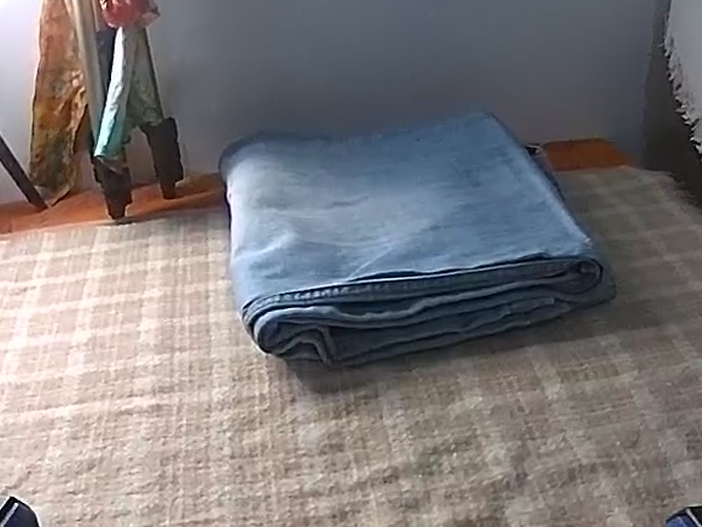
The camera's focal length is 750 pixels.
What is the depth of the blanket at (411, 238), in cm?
49.4
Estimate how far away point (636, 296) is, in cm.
47.9
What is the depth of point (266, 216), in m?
0.507
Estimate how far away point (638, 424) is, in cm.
37.4
